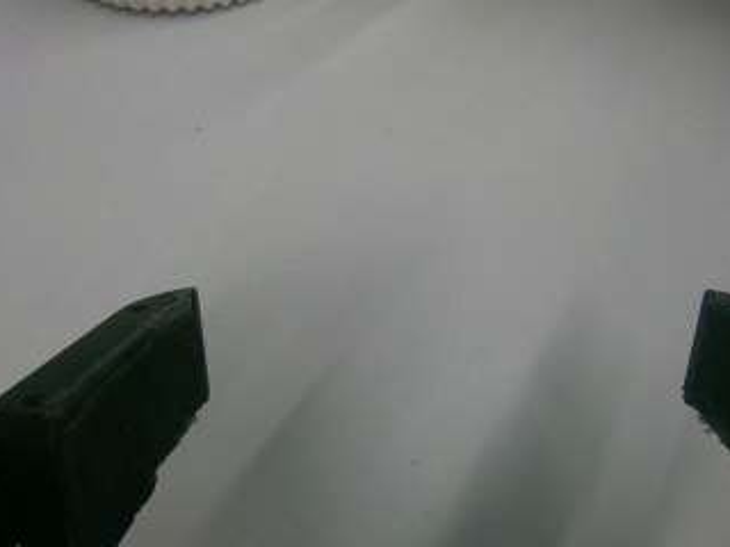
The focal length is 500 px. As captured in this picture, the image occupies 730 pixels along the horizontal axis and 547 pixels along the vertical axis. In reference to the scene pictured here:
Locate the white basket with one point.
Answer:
(163, 5)

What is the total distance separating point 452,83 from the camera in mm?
197

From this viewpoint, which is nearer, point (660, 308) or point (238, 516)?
point (238, 516)

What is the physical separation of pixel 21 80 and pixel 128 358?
17.2 cm

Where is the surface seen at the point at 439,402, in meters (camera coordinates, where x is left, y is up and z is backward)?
(-0.019, -0.033, -0.126)

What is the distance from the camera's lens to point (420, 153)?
17.5cm

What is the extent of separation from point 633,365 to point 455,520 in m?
0.07

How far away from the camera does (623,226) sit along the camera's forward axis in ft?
0.52

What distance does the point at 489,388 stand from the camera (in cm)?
12.8

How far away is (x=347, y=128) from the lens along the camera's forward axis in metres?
0.18

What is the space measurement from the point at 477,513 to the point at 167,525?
0.225ft

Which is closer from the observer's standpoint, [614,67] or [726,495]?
[726,495]

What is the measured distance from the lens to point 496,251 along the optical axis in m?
0.15

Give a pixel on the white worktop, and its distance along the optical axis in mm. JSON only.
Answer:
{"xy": [409, 229], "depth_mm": 156}

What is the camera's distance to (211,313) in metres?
0.14

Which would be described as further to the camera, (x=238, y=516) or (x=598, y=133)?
(x=598, y=133)

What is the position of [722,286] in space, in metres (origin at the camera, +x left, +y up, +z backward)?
(-0.112, -0.004, -0.146)

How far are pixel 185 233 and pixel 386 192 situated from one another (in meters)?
0.06

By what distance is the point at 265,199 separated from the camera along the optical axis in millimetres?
161
